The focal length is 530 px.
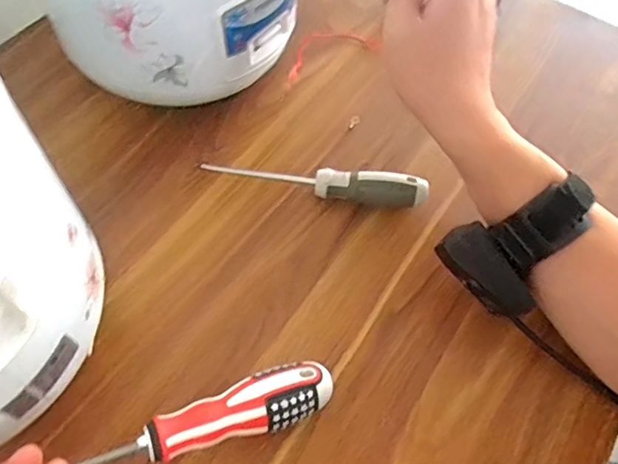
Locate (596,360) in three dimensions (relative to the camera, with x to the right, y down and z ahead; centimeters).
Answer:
(18.8, 8.4, 34.7)

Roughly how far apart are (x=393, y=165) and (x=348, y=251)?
98mm

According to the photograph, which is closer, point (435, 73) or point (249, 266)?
point (435, 73)

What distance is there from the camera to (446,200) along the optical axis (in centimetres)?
40.1

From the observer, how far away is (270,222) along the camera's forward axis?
416 mm

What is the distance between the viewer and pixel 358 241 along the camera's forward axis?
41.2 cm

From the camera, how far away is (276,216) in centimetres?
41.8

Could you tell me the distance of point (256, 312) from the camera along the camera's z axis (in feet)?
1.245

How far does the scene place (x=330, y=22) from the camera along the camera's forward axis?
0.542 m

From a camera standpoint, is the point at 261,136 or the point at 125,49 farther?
the point at 261,136

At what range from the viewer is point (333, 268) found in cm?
39.9

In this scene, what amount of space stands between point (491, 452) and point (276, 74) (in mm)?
357

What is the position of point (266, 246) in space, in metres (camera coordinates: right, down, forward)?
(-0.032, 0.011, 0.406)

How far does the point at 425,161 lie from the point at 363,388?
187 millimetres

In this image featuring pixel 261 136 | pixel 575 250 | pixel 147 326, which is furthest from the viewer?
pixel 261 136

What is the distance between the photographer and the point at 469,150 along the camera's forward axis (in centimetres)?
35.6

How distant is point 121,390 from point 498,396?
0.816 feet

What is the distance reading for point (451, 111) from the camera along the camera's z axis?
1.153 ft

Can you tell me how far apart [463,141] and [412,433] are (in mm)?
194

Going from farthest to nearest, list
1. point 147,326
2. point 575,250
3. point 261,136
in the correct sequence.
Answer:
point 261,136
point 147,326
point 575,250

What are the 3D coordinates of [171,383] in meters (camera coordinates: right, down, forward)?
(-0.091, 0.101, 0.354)

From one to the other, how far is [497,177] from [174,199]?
0.240m
